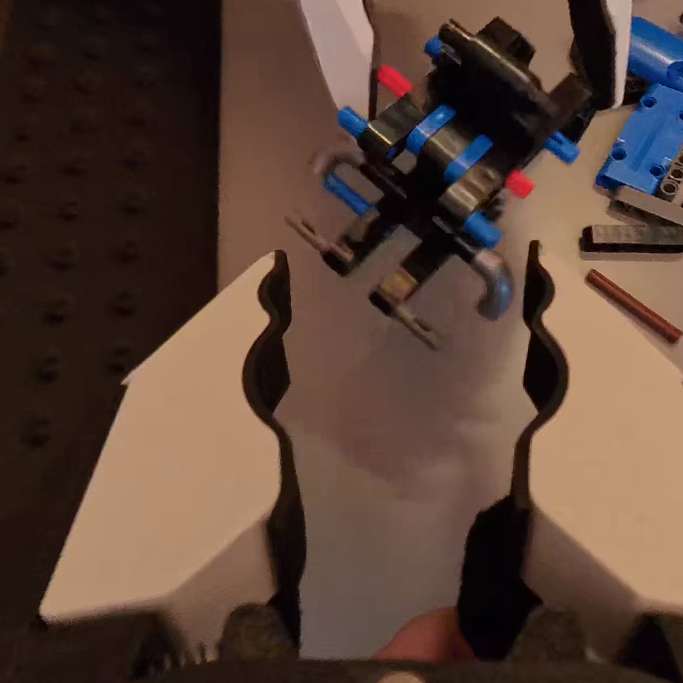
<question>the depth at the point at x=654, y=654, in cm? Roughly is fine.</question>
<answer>roughly 6 centimetres</answer>
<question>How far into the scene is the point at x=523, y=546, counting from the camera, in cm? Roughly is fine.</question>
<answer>roughly 7 centimetres</answer>
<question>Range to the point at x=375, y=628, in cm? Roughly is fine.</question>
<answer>roughly 18 centimetres</answer>
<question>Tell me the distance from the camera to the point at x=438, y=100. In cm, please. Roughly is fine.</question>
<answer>roughly 13 centimetres</answer>
